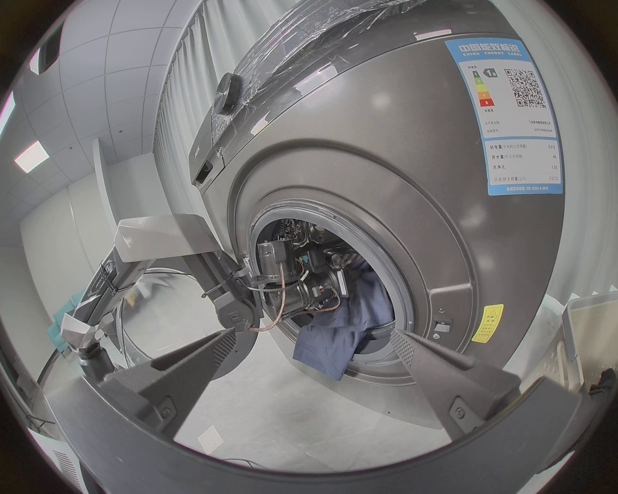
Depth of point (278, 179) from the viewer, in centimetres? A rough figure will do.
Around 20 cm
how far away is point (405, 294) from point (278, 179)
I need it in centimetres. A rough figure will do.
Around 20 cm
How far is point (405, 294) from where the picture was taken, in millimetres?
Around 155 mm
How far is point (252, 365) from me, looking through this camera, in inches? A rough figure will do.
Around 26 in
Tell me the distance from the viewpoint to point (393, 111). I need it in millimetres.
Around 89 mm
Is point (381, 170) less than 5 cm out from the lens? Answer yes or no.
No
